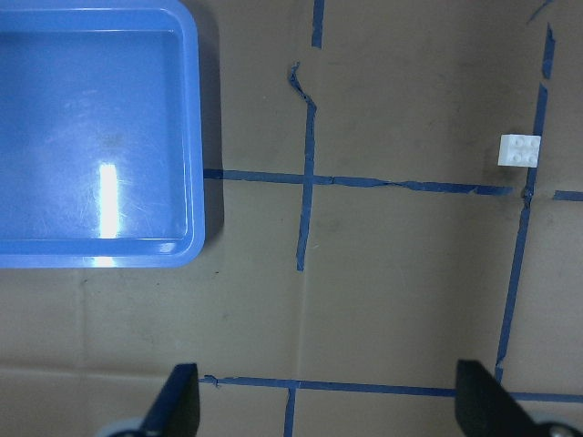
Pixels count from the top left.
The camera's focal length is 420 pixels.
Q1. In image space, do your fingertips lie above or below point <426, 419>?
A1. In the image, the fingertips are above point <426, 419>.

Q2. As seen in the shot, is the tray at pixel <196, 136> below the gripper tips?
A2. No.

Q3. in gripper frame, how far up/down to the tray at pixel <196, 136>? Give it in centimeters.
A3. You'd move 11.5 centimeters up.

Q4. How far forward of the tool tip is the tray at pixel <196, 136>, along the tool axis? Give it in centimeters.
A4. 26.4 centimeters along the approach axis.

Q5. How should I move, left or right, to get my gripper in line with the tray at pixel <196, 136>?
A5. I'm going with left.

